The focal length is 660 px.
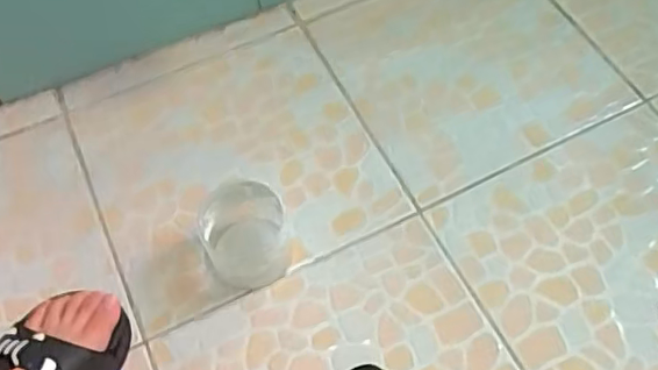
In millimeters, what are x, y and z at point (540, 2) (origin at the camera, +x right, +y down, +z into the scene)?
(271, -234, 827)

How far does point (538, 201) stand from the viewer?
2.236 feet

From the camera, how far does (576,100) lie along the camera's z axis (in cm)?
74.3

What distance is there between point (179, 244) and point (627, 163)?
48.6 cm

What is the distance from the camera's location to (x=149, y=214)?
69.5 cm

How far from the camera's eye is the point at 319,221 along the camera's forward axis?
27.08 inches

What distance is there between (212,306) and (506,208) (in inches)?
12.43

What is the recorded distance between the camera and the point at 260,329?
634mm

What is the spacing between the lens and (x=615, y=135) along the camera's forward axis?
2.354 feet

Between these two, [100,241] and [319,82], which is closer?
[100,241]

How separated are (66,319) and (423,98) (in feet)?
1.448

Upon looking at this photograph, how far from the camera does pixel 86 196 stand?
726 mm

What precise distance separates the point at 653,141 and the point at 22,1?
969 millimetres

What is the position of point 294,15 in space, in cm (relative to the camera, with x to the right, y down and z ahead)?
(-4.3, -21.5, 83.3)

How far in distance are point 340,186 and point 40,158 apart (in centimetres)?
33.9

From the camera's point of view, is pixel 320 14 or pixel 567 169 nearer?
pixel 567 169

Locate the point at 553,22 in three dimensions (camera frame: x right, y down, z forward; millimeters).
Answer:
(284, -204, 812)

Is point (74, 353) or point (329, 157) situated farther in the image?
point (329, 157)

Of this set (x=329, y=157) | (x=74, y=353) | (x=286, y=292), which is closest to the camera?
(x=74, y=353)

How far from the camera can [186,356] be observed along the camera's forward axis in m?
0.628

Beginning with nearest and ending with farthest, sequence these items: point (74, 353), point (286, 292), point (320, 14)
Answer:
point (74, 353), point (286, 292), point (320, 14)

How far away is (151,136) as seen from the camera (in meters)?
0.746

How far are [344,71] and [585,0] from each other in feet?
1.065
